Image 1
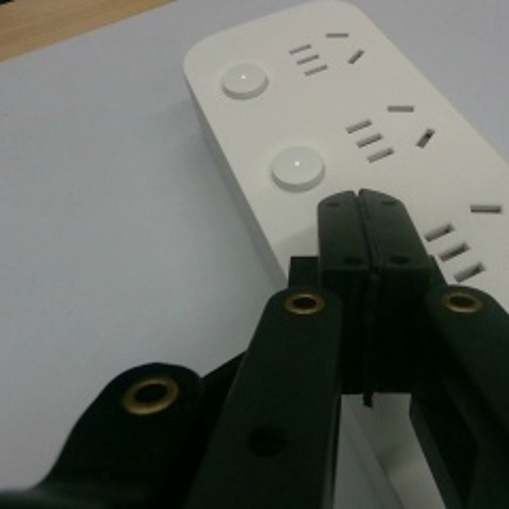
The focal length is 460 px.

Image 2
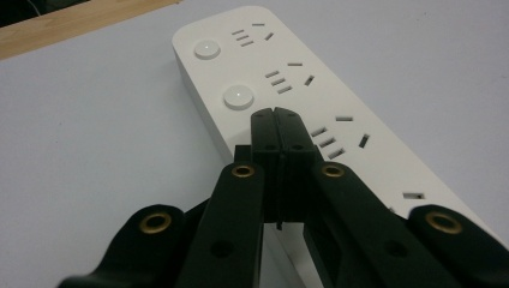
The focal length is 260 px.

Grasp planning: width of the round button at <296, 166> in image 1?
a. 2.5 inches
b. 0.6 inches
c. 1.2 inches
b

